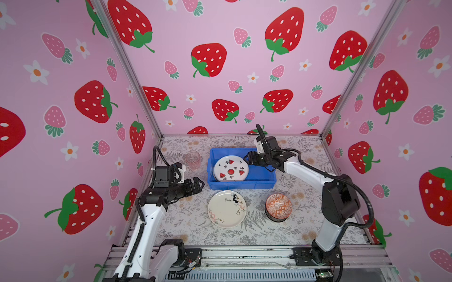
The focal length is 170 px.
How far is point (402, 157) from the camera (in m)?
0.684
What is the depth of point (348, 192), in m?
0.500
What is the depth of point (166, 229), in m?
0.842
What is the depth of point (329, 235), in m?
0.585
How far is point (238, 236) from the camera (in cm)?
81.6
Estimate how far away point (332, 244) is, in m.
0.612
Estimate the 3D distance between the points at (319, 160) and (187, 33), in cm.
103.4
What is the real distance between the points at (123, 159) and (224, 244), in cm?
64.7
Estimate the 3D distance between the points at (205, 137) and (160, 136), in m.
0.331
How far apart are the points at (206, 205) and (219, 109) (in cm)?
59.5
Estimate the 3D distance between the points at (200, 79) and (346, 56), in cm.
76.7
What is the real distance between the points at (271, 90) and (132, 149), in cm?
86.7
